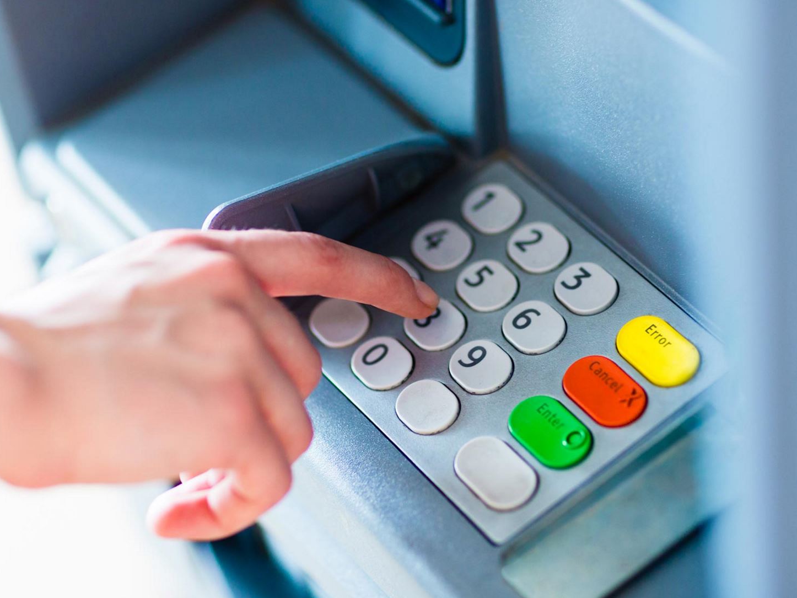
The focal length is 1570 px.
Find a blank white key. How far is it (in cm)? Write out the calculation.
Position in the image: (495, 474)
Edges: (462, 447), (528, 499)
Apparent size = √((528 − 462)² + (499 − 447)²) = 84 px
True size ≈ 2.4 cm
Depth = focal length × true size / apparent size = 1570 × 2.4 / 84 = 44.9 cm
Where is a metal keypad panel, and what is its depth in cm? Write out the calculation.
Position in the image: (513, 350)
Edges: (314, 302), (672, 422)
Apparent size = √((672 − 314)² + (422 − 302)²) = 378 px
True size ≈ 11.1 cm
Depth = focal length × true size / apparent size = 1570 × 11.1 / 378 = 46.1 cm
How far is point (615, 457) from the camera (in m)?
0.434
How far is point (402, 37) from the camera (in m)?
0.522
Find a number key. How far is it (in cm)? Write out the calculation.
Position in the image: (534, 327)
Edges: (503, 324), (565, 331)
Apparent size = √((565 − 503)² + (331 − 324)²) = 62 px
True size ≈ 1.8 cm
Depth = focal length × true size / apparent size = 1570 × 1.8 / 62 = 45.6 cm
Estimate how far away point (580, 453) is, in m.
0.436
